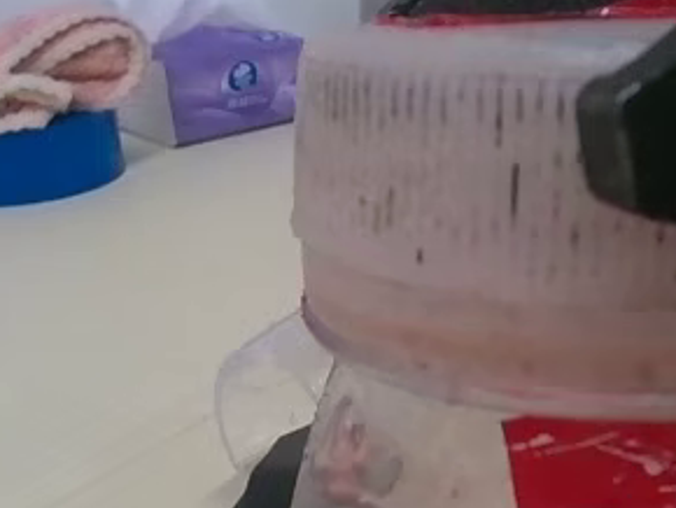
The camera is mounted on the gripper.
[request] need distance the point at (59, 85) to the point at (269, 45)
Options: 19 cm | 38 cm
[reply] 19 cm
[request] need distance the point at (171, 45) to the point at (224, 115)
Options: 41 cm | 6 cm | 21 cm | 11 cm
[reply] 6 cm
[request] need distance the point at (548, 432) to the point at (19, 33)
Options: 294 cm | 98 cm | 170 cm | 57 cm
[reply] 57 cm
